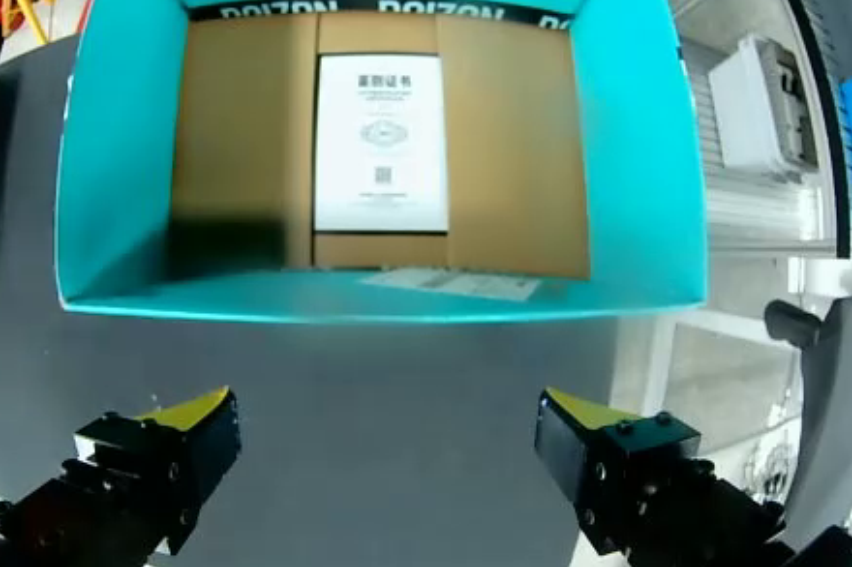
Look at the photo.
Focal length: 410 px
Question: For a 62 millimetres opening, is the white paper card near column 382, row 182 narrow enough? Answer yes or no.
Answer: no

Question: what depth is the white paper card near column 382, row 182 at
Answer in mm. A rough figure will do. Say it as you would aloud.
Answer: three hundred forty-five millimetres

